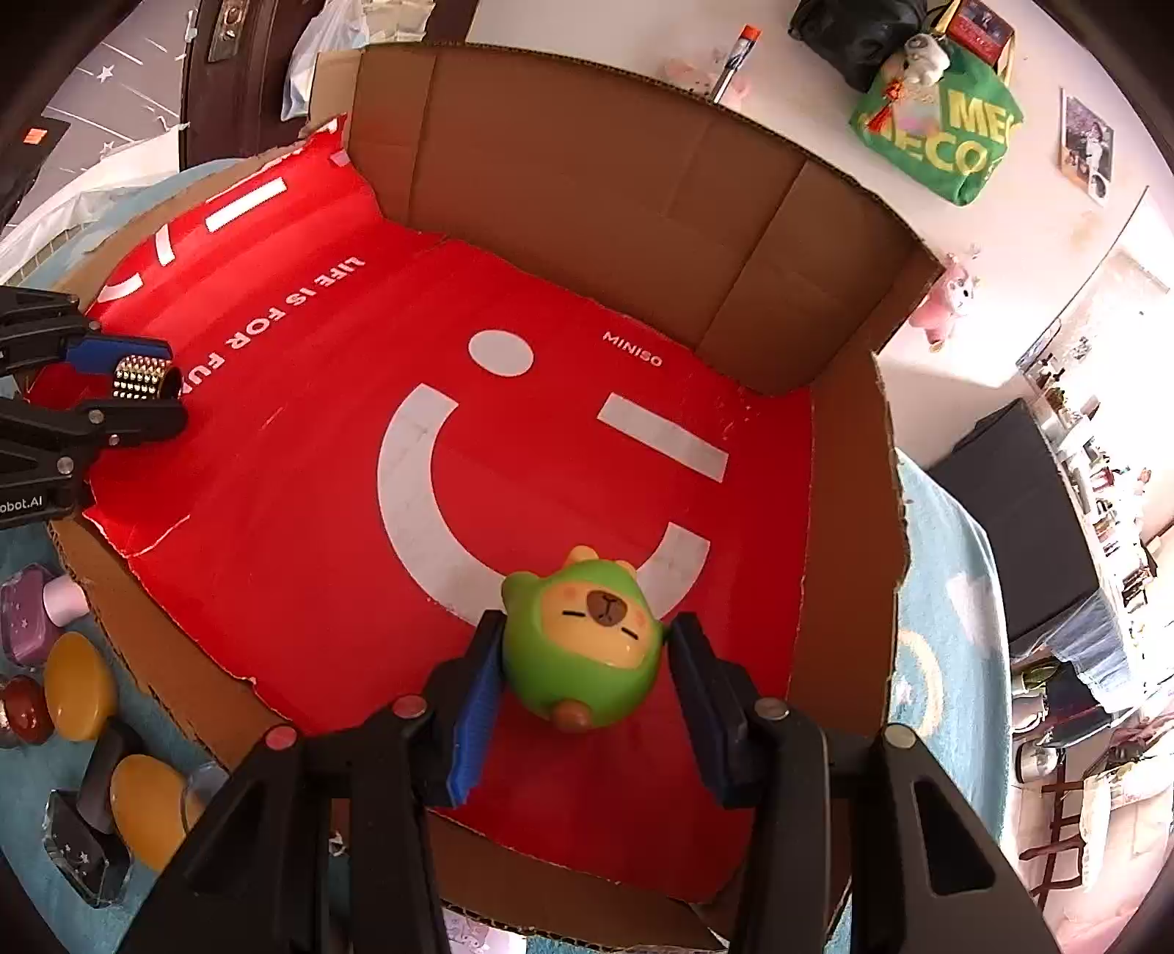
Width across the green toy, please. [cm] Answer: 3.7
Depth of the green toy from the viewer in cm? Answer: 9.3
